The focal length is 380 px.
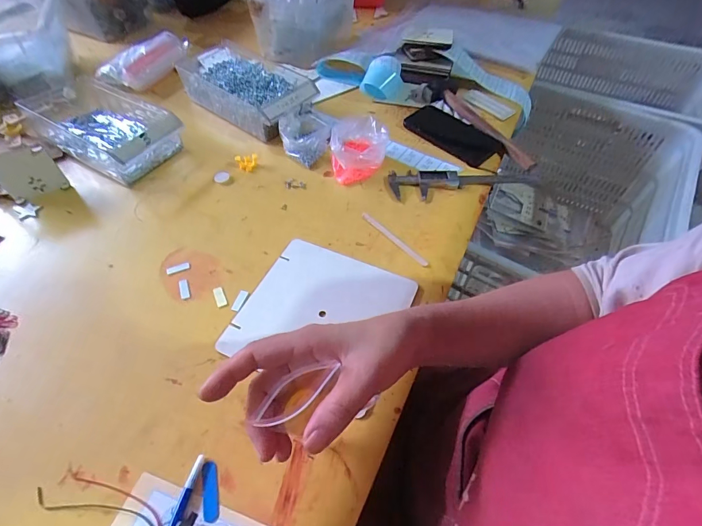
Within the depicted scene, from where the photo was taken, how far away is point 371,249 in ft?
1.66

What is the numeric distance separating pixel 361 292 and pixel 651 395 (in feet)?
1.00

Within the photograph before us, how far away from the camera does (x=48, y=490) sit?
0.34 m

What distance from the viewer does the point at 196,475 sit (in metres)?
0.34

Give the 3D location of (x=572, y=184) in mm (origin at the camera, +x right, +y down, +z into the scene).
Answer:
(641, -227, 1093)

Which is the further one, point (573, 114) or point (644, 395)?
point (573, 114)

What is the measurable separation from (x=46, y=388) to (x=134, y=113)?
0.48 meters

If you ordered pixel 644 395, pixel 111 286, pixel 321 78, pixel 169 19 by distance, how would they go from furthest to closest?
pixel 169 19 → pixel 321 78 → pixel 111 286 → pixel 644 395

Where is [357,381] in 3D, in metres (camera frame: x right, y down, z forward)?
(0.004, 0.084, 0.267)

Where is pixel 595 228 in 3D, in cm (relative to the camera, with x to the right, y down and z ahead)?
(67.6, -9.6, 104.4)

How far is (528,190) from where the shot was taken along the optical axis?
1.06 meters

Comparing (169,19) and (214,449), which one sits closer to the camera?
(214,449)

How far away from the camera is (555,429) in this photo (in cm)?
25.0

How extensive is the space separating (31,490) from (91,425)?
6.3cm

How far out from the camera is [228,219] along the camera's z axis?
1.764 feet

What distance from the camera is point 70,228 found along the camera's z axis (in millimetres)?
537

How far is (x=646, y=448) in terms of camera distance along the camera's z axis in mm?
191

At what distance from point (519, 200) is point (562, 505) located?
37.49 inches

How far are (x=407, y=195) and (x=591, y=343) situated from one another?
363mm

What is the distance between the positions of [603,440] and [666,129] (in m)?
1.03

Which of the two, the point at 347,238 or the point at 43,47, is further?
the point at 43,47

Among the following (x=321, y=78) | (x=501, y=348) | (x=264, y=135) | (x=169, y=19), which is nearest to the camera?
(x=501, y=348)

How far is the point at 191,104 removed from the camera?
0.72 metres
